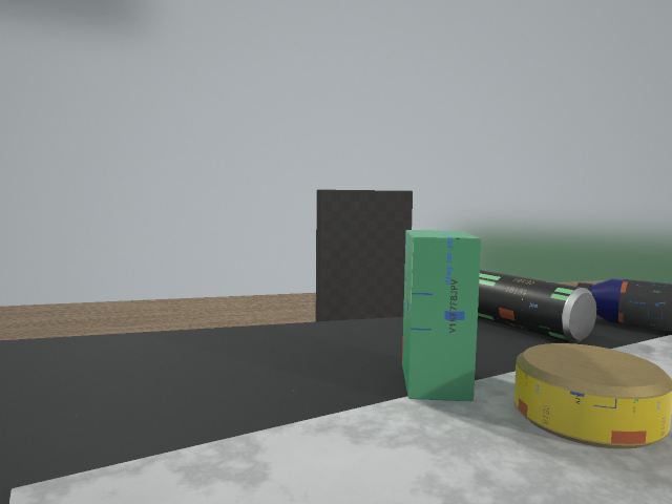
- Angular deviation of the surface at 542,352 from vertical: 90 degrees
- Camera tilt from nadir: 83 degrees
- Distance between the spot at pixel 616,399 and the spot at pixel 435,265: 12 cm
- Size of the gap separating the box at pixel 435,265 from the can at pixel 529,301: 13 cm
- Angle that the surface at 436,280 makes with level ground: 90 degrees
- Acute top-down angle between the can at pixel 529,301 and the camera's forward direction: 33 degrees
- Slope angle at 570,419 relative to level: 90 degrees
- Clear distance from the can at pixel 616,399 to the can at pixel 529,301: 11 cm
